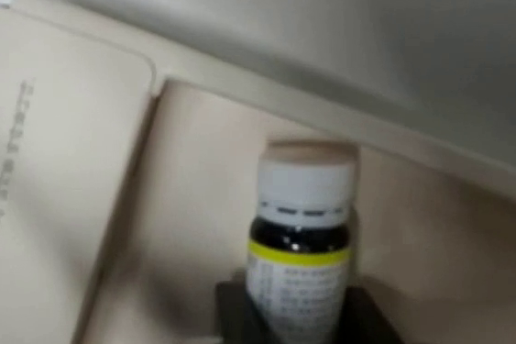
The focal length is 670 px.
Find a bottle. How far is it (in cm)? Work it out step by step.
Position in the image: (299, 282)
Edges: (246, 267), (348, 277)
Apparent span = sqrt((348 - 246)**2 + (277 - 267)**2) = 102 px
Physical span ~ 2.3 cm
Distance = focal length * physical span / apparent span = 670 * 2.3 / 102 = 15.1 cm
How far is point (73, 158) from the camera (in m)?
0.142
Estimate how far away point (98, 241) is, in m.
0.149
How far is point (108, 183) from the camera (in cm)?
14.4
